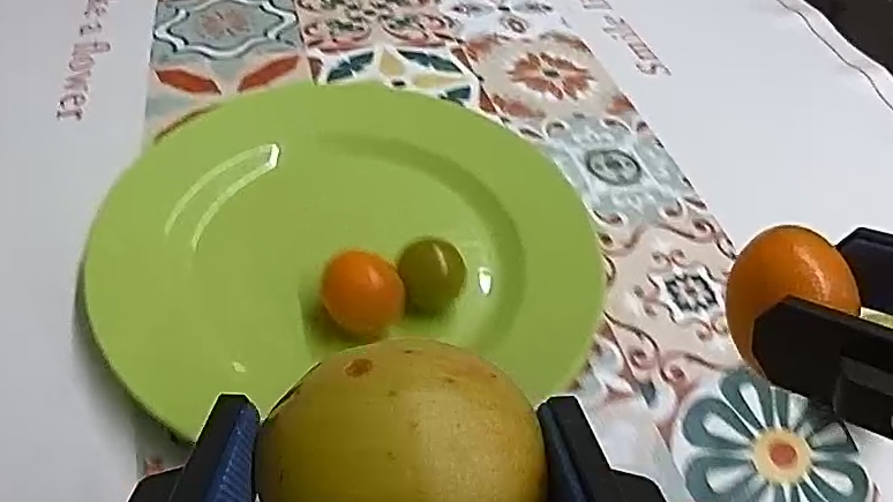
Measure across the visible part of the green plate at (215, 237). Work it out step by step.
True span ≈ 22.1 cm
Opposite edges: (82, 279), (592, 224)
Apparent span = √((592 - 82)² + (279 - 224)²) = 513 px
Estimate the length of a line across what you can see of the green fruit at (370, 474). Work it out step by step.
True span ≈ 4.5 cm
Opposite edges: (256, 474), (545, 474)
Apparent span = 545 - 256 = 289 px
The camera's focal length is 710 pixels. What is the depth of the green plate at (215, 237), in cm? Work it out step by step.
Depth = focal length · true span / apparent span = 710 · 22.1 / 513 = 30.6 cm
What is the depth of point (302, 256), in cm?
30.7
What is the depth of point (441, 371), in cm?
10.5
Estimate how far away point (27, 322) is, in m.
0.276
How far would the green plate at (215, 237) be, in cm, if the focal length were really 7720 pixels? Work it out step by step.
Depth = focal length · true span / apparent span = 7720 · 22.1 / 513 = 332.6 cm
